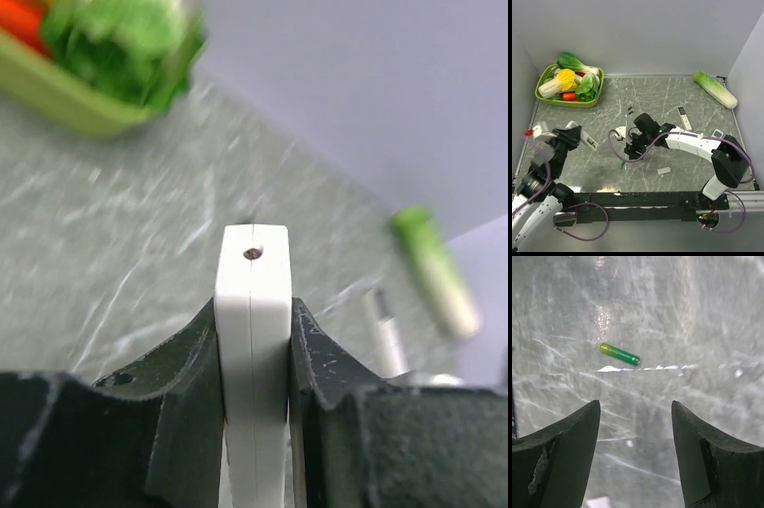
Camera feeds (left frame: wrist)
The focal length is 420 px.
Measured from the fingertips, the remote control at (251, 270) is 43mm away.
